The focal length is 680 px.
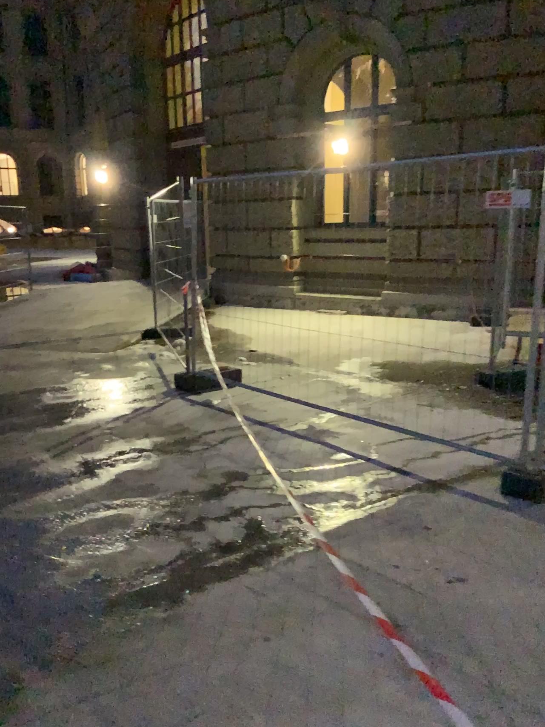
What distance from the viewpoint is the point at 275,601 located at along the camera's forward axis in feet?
9.19

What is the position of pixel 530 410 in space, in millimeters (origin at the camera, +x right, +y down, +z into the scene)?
(1475, 268, 3898)

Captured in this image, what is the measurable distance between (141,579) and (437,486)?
1.87 meters

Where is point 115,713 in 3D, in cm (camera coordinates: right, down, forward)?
(-50, 111, 214)

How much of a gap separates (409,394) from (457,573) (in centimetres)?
186

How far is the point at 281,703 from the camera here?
219cm

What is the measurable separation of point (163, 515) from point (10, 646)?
1234 mm

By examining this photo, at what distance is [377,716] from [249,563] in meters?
1.10

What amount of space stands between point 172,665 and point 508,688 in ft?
3.74

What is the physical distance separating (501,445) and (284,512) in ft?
4.80

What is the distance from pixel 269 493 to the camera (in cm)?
394

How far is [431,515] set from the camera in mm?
3628

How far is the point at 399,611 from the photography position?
2.72 meters

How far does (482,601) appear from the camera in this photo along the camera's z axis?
2792 mm

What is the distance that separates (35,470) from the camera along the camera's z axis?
4.26m

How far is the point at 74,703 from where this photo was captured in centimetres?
218

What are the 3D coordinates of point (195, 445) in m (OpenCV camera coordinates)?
(-0.53, 0.57, 4.69)

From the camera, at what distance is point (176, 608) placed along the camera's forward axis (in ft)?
9.00
